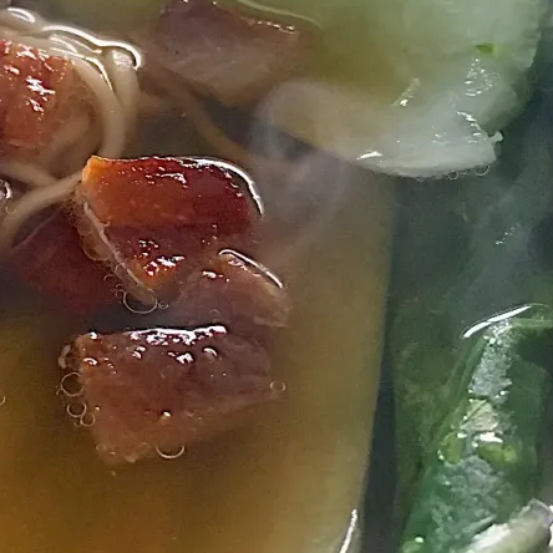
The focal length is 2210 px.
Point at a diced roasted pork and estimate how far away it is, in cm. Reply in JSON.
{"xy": [167, 387], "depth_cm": 21.1}
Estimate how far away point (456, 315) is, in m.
0.216
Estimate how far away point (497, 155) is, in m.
0.225
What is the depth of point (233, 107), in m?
0.241
